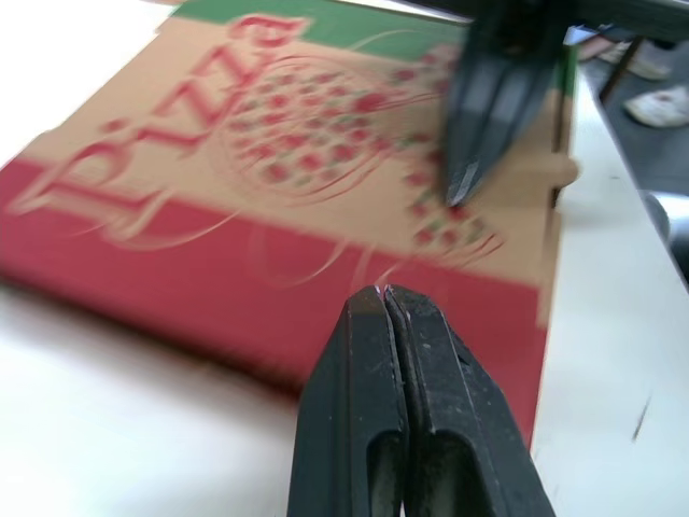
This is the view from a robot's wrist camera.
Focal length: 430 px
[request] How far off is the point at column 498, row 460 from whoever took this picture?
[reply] 0.055 m
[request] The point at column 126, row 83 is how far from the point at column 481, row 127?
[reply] 0.158 m
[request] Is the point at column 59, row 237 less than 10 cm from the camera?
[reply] nope
